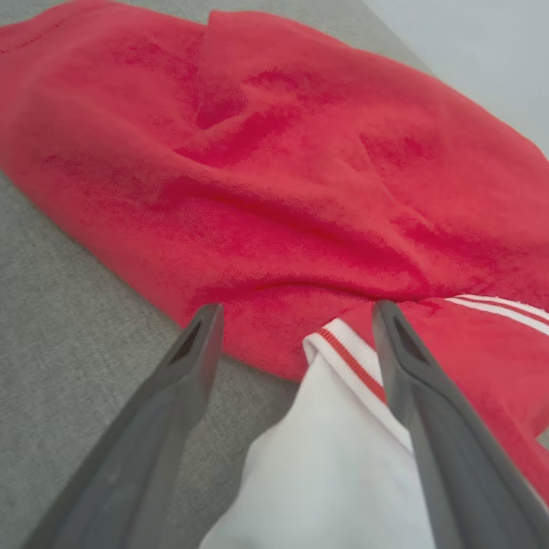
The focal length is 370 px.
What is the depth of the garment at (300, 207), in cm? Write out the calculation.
Actual size ~ 14.3 cm
Opposite edges: (225, 349), (381, 57)
Size in pixels = sqrt((381 - 225)**2 + (349 - 57)**2) = 331 px
Depth = focal length * actual size / size in pixels = 370 * 14.3 / 331 = 16.0 cm
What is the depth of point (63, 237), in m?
0.15
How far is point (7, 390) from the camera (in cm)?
13.1
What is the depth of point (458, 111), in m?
0.18
